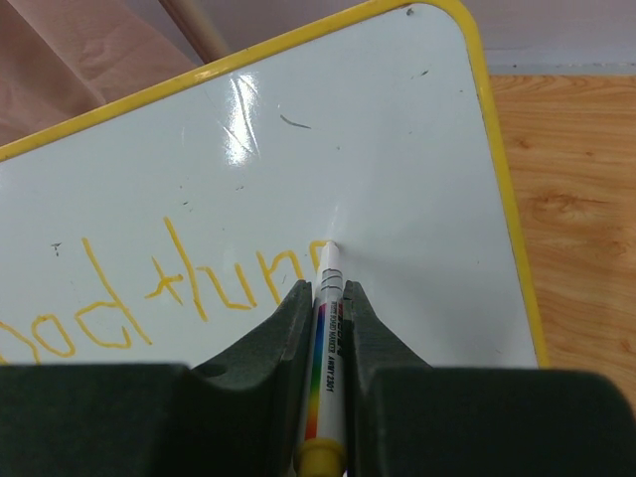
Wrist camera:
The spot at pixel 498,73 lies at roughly 435 millimetres from the camera.
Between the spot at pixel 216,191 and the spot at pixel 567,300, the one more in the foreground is the spot at pixel 216,191.
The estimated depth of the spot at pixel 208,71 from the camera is 181 millimetres.
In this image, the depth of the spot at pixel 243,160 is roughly 193 millimetres.
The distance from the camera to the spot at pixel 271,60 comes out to 178 millimetres.
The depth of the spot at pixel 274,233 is 205 millimetres.
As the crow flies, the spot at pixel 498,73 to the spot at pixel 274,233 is 357 millimetres.
